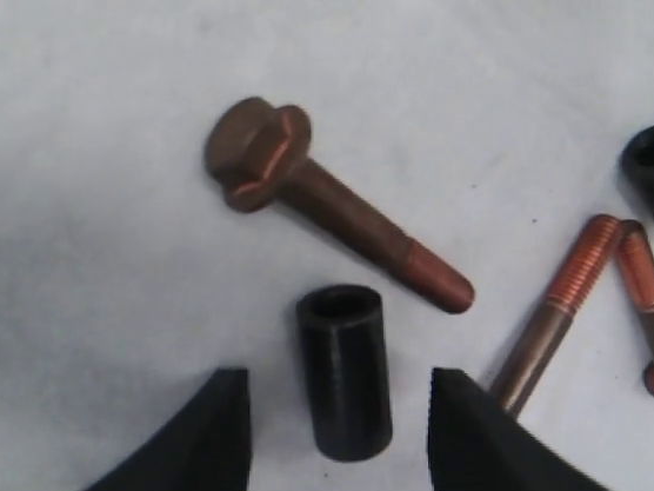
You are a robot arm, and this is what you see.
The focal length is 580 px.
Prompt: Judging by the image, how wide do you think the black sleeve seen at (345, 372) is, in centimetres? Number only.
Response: 1.6

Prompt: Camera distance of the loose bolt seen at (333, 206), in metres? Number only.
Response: 0.104

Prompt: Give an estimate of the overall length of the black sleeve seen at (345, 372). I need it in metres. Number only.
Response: 0.036

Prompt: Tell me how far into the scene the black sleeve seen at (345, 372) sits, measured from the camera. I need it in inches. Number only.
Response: 4.4

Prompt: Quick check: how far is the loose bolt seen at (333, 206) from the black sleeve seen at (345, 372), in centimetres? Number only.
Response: 3.2

